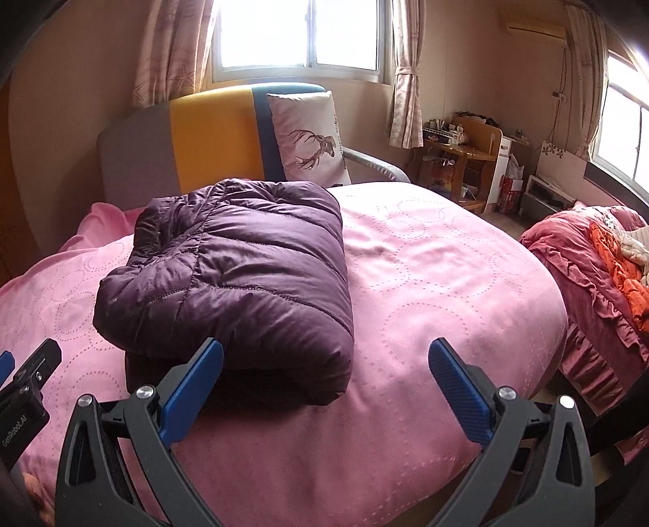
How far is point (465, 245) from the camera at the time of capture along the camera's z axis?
412 mm

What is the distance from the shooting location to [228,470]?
14.1 cm

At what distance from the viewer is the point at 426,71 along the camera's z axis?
4.531 ft

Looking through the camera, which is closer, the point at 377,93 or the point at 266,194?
the point at 266,194

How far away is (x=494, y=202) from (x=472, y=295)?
214.2 centimetres

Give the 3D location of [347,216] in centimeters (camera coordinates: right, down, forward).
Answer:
(4.4, -10.9, 48.2)

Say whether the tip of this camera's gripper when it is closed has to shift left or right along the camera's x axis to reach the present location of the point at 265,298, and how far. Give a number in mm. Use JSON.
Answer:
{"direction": "left", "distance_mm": 41}

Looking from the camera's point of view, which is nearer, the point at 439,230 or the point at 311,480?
the point at 311,480

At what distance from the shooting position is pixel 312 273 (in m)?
0.206

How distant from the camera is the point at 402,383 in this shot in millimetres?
211

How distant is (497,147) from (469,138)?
0.916 feet

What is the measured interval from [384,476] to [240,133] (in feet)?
3.889

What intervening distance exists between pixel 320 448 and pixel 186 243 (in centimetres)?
21.9

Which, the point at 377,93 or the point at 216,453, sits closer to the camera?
the point at 216,453

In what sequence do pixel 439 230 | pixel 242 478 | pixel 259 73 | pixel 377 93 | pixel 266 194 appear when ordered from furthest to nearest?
pixel 377 93 → pixel 259 73 → pixel 439 230 → pixel 266 194 → pixel 242 478

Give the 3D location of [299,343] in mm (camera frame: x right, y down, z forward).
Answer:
(-16, 46, 155)

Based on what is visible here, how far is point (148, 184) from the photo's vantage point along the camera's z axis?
83.5 centimetres

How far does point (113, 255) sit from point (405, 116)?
1693mm

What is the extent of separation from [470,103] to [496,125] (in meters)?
0.401

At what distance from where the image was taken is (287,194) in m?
0.328

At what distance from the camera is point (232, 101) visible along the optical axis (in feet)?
2.851

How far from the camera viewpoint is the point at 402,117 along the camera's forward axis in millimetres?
1372

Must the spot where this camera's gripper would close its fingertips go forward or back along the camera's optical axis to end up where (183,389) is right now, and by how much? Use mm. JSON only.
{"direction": "back", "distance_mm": 56}

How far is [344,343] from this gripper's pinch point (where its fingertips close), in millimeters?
44

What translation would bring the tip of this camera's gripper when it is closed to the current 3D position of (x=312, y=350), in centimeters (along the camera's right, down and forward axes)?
(-0.8, 1.4, 2.6)

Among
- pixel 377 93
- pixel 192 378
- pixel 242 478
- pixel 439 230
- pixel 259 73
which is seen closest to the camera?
pixel 192 378

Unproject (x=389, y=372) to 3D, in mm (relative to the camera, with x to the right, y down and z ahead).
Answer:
(63, 97, 222)
